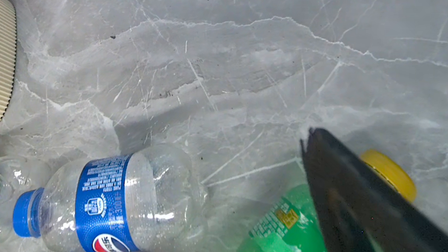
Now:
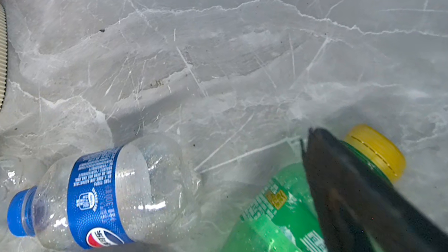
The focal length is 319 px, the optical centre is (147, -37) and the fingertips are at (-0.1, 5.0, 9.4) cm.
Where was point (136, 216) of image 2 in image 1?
[144, 225]
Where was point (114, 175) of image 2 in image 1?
[124, 182]
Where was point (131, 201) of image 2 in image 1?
[141, 209]
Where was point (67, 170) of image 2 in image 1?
[75, 174]
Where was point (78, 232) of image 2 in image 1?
[84, 237]
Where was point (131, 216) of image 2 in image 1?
[140, 225]
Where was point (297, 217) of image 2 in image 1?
[308, 237]
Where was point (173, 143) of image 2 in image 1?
[183, 155]
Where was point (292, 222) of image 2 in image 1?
[303, 242]
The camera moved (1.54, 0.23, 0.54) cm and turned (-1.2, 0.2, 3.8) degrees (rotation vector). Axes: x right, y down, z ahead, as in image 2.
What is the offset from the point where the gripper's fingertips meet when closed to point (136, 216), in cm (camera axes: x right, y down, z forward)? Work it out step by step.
In image 1: (144, 225)
Lens distortion: small
Corrected for the turn = (144, 225) rotated by (1.2, -0.2, -3.8) degrees = (160, 214)
Shift in x = 160 - 136 = 24 px
Pixels from centre = 160 - 147 = 13 px
Depth = (focal length × move right - pixels from centre × move ahead) / shift = (319 × 1.54 - 13 × 0.54) / 24 = (491.26 - 7.02) / 24 = 484.24 / 24 = 20.2 cm
Right of the camera ≈ -0.7 cm
Down from the camera ≈ 15.0 cm
Offset = (right, down, depth) - fingertips = (-0.7, 15.0, 20.2) - (-0.1, 5.0, 9.4) = (-0.6, 10.0, 10.8) cm
Between the fingers? no
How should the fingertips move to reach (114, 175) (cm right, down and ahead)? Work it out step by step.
In image 1: (124, 182)
Lens distortion: small
Corrected for the turn = (124, 182) rotated by (1.2, -0.2, -3.8) degrees = (137, 173)
Shift in x = 137 - 114 = 23 px
Pixels from centre = 137 - 147 = -10 px
Depth = (focal length × move right - pixels from centre × move ahead) / shift = (319 × 1.54 - (-10) × 0.54) / 23 = (491.26 - (-5.4)) / 23 = 496.66 / 23 = 21.6 cm
Right of the camera ≈ -2.2 cm
Down from the camera ≈ 13.4 cm
Offset = (right, down, depth) - fingertips = (-2.2, 13.4, 21.6) - (-0.1, 5.0, 9.4) = (-2.1, 8.4, 12.2) cm
Between the fingers? no
